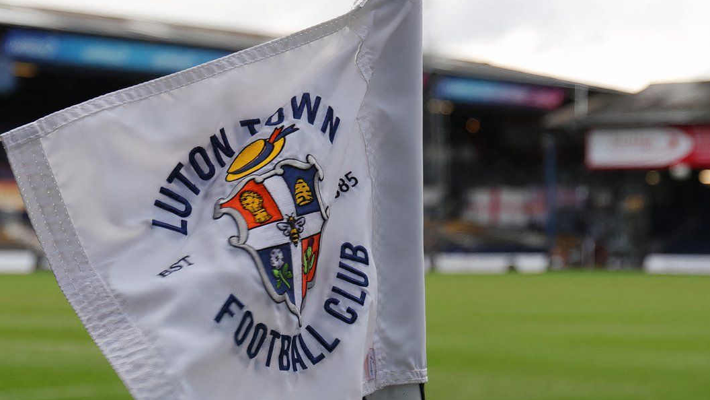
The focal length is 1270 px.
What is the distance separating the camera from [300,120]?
7.32 ft

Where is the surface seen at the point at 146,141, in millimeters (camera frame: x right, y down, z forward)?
(-339, -96, 2060)

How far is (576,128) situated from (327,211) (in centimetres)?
5624

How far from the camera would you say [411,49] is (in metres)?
2.37

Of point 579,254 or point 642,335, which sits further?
point 579,254

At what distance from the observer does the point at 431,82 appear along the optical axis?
54669 millimetres

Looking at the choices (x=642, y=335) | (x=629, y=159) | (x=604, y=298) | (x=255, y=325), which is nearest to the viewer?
(x=255, y=325)

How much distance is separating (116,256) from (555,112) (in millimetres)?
60991

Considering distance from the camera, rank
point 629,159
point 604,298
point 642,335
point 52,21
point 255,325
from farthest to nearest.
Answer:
point 629,159, point 52,21, point 604,298, point 642,335, point 255,325

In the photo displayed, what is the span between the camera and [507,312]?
22867mm

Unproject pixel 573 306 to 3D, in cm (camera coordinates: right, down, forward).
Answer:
(425, 207, 2497)

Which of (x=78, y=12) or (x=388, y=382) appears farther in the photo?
(x=78, y=12)

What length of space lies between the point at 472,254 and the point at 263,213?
2067 inches

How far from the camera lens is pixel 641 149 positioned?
55.5 meters

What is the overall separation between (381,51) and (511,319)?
19124 millimetres

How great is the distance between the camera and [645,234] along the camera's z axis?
62.0 m

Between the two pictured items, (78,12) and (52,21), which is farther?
(78,12)

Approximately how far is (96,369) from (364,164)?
37.8ft

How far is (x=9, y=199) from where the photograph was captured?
162 ft

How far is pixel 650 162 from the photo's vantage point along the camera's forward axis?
55.2 m

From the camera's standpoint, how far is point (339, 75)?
7.52ft

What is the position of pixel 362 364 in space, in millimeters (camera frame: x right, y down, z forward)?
(13, 289, 2231)

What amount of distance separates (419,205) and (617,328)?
17290mm
